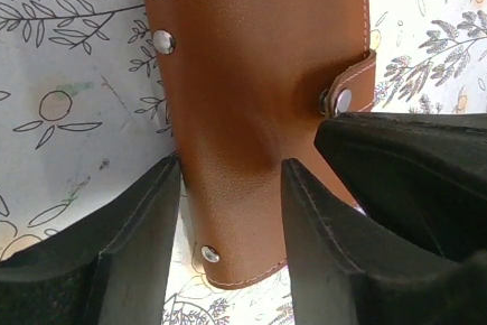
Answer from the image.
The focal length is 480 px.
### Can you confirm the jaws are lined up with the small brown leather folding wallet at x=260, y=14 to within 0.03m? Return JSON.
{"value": false}

